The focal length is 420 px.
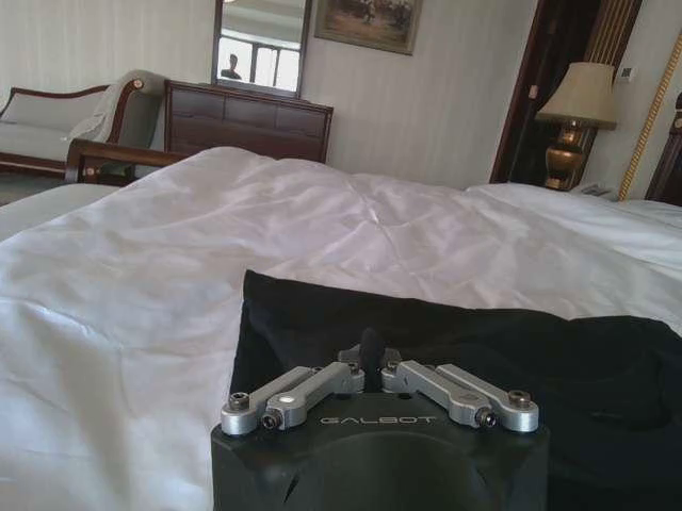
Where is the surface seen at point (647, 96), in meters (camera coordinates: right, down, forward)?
(1.638, -0.890, 2.245)

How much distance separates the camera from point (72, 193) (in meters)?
1.34

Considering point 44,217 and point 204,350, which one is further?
point 44,217

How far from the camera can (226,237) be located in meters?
0.57

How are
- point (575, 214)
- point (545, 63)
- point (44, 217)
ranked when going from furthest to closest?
point (545, 63) → point (575, 214) → point (44, 217)

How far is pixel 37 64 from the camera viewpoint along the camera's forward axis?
3.10 metres

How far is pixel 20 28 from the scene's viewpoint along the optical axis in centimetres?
301.4

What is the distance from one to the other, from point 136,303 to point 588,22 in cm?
391.4

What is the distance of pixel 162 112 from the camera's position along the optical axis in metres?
3.06

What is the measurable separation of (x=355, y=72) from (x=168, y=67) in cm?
145.9

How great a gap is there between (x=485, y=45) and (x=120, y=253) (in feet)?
12.48

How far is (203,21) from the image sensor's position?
3151 mm

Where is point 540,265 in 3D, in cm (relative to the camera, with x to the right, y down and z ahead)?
(35.6, 0.8, 75.3)

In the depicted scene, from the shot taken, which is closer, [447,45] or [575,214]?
[575,214]

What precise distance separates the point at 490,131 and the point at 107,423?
3968mm

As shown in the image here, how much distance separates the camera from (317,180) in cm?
118.4

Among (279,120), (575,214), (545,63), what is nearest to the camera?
(575,214)

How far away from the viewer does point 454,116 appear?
3638 millimetres

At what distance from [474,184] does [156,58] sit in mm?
2851

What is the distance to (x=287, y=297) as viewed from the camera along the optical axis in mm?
388

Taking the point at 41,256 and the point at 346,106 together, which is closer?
the point at 41,256

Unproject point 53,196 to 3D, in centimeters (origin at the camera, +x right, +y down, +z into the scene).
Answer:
(-89.7, -20.1, 129.2)

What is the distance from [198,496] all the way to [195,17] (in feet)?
12.02
